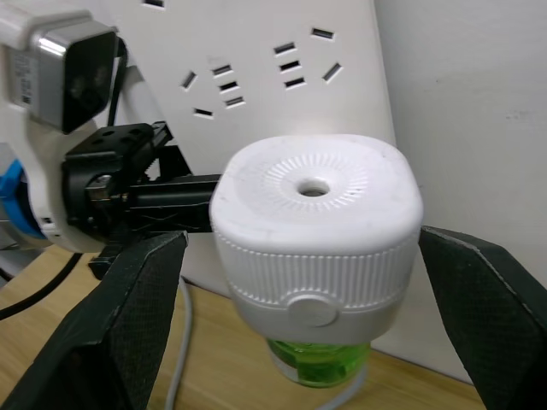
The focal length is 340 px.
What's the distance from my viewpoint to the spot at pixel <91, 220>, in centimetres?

14.8 cm

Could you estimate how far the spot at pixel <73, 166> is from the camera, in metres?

0.148 m

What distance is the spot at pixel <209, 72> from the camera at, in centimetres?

12.5 cm

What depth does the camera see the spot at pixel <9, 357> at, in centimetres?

39.5 cm

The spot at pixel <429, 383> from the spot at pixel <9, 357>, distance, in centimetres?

46.5 cm

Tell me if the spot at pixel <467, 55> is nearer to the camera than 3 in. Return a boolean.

false

